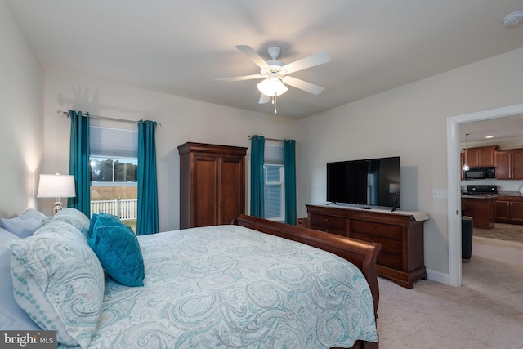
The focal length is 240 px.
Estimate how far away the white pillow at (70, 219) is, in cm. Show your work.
Edge pixels: (46, 219), (87, 232)
True size ≈ 31.0 cm
Apparent size = sqrt((87 - 46)^2 + (232 - 219)^2) = 43 px
Depth = focal length * true size / apparent size = 240 * 31.0 / 43 = 173.0 cm
